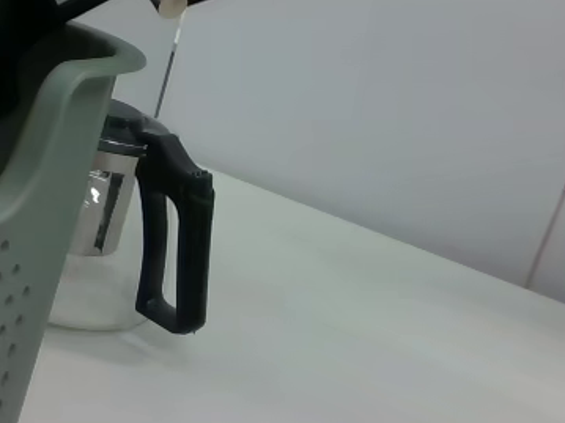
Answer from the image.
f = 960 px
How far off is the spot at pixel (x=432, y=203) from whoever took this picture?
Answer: 0.918 metres.
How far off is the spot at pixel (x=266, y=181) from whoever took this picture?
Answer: 0.950 metres.
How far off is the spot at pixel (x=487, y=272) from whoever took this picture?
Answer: 0.922 metres.
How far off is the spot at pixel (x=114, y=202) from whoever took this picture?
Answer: 0.536 metres.
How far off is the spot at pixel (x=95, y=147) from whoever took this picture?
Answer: 0.300 metres.
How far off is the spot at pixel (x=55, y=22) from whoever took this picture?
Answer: 0.310 metres.
